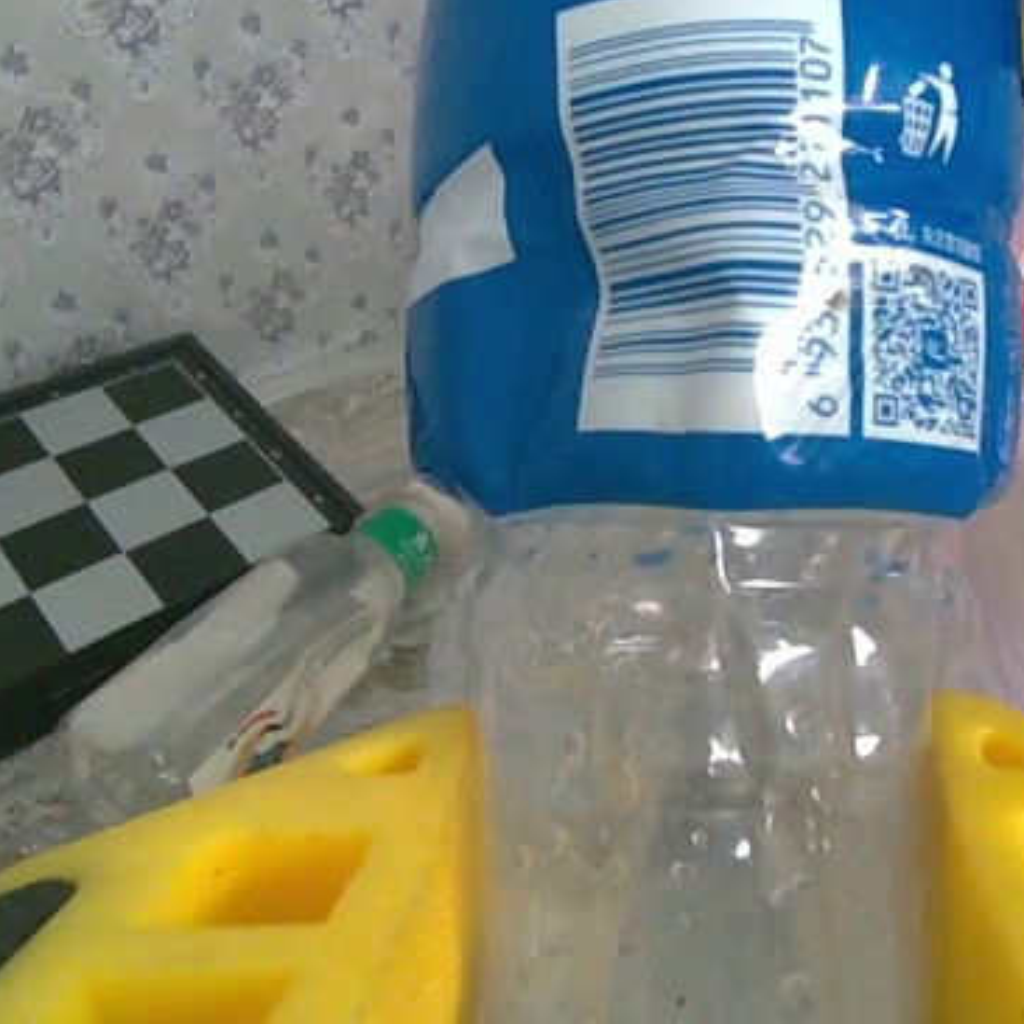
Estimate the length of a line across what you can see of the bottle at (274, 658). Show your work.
True size ≈ 6.6 cm
Endpoints: (224, 593), (321, 720)
Apparent size = sqrt((321 - 224)^2 + (720 - 593)^2) = 160 px
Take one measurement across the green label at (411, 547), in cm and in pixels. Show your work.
True size ≈ 3.5 cm
Endpoints: (376, 514), (431, 566)
Apparent size = sqrt((431 - 376)^2 + (566 - 514)^2) = 76 px
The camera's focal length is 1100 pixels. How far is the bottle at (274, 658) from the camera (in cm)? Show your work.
Distance from the camera = focal length * true size / apparent size = 1100 * 6.6 / 160 = 45.4 cm
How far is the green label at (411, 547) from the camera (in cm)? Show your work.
Distance from the camera = focal length * true size / apparent size = 1100 * 3.5 / 76 = 50.7 cm
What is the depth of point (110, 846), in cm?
6.8
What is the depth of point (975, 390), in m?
0.079
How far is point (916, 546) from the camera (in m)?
0.078
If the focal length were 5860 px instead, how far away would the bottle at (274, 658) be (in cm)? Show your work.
Distance from the camera = focal length * true size / apparent size = 5860 * 6.6 / 160 = 241.7 cm
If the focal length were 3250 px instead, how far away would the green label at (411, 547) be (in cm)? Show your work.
Distance from the camera = focal length * true size / apparent size = 3250 * 3.5 / 76 = 149.7 cm
